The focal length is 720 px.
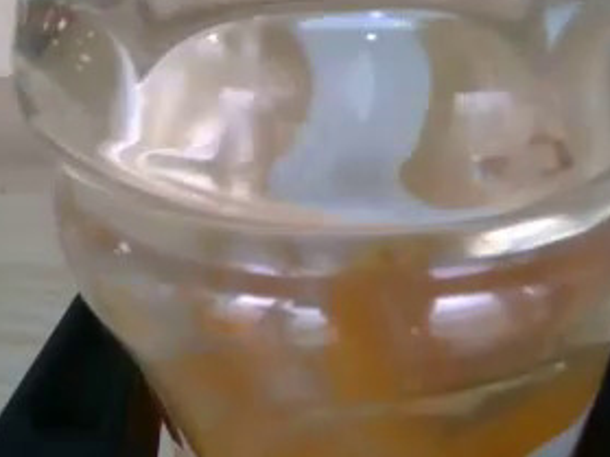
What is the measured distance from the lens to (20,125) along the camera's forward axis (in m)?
0.455

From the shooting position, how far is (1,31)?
1.623 ft

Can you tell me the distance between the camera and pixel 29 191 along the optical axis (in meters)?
0.383

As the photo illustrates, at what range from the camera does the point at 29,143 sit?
433mm

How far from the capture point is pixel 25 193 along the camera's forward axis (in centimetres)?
38.3
